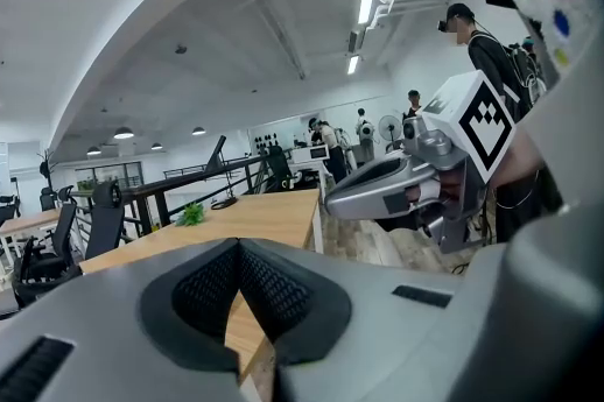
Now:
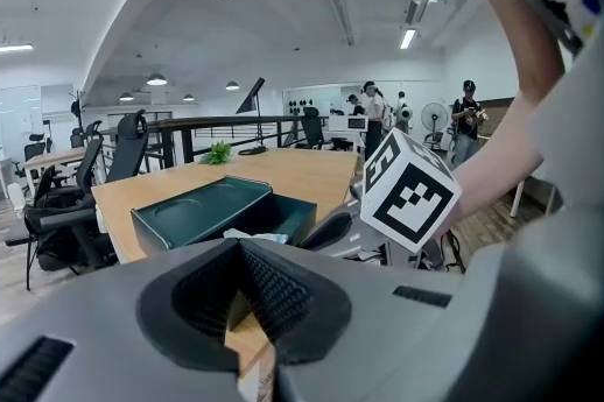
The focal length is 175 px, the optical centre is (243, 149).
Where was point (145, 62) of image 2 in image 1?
[110, 115]
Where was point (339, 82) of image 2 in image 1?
[298, 113]
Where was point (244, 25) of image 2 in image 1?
[203, 73]
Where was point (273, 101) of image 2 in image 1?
[239, 141]
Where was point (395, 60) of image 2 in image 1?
[345, 84]
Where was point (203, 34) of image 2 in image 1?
[165, 85]
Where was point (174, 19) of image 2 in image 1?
[136, 73]
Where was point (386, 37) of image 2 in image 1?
[334, 66]
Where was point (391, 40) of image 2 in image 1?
[338, 68]
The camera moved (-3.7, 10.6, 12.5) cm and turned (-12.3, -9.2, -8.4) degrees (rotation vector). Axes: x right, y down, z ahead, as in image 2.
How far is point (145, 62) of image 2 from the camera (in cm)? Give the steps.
Same point in image 1: (110, 115)
Lens distortion: too large to triangulate
Estimated depth ≈ 516.0 cm
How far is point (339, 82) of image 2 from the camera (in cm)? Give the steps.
Same point in image 1: (298, 113)
Lens distortion: too large to triangulate
Estimated depth ≈ 512.3 cm
